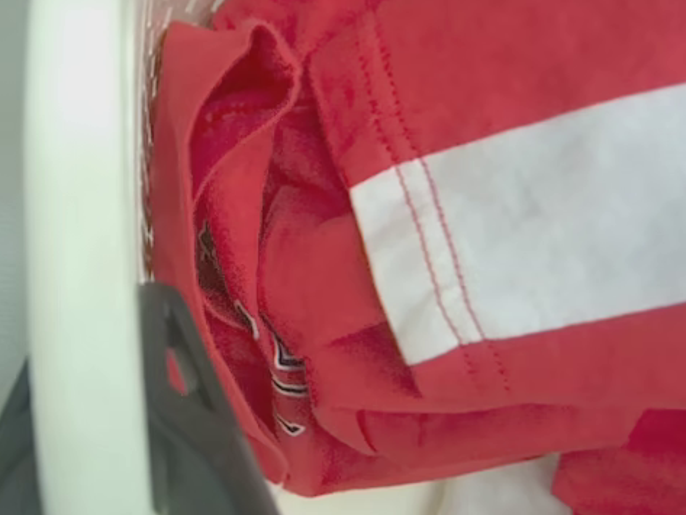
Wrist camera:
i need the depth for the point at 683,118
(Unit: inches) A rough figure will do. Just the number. 6
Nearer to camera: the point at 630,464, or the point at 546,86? point at 546,86
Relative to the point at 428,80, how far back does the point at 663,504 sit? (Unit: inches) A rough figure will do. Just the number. 2
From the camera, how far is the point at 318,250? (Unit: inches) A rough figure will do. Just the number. 6
